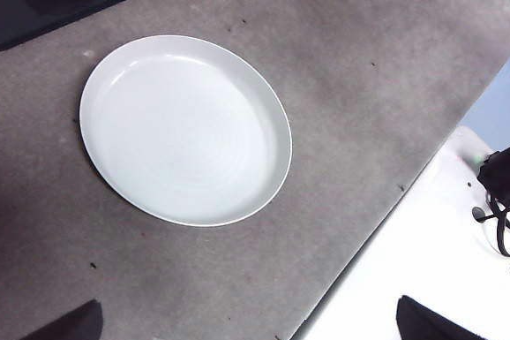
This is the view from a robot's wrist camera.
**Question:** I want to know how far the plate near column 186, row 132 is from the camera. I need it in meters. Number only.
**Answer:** 0.363

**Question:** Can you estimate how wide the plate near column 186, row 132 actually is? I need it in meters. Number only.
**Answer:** 0.187

